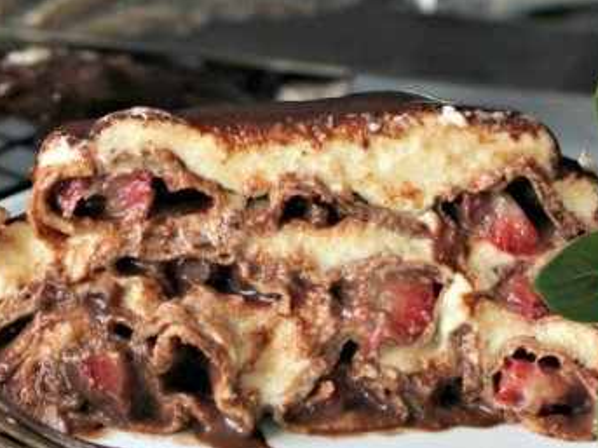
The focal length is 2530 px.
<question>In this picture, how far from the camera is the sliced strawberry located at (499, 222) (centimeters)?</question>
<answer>51.3</answer>
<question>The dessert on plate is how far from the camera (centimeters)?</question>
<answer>51.4</answer>
